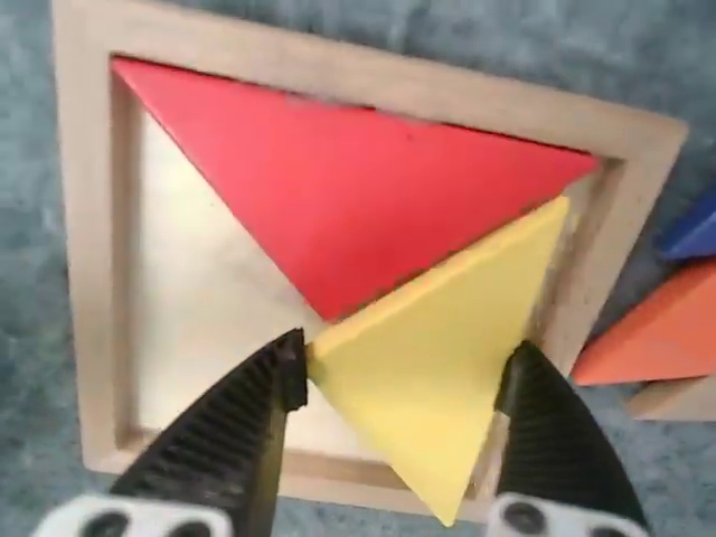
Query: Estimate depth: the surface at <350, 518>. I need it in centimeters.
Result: Around 16.3cm
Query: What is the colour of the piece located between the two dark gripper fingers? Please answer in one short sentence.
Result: The piece between the gripper fingers is yellow.
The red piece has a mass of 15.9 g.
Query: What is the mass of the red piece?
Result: 15.9 g
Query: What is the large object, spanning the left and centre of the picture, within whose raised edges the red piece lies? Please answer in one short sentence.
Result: It is a shallow wooden puzzle tray.
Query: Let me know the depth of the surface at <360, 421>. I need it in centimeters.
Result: Around 12.0cm
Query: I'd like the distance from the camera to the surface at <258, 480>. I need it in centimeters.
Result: Around 8.2cm
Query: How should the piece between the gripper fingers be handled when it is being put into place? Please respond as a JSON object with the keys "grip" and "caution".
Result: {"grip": "Hold it firmly but gently between both fingers.", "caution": "Align it before lowering it, and avoid pushing the red piece out of position."}
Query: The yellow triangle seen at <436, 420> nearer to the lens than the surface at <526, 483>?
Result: No
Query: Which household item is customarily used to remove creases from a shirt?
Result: A clothes iron
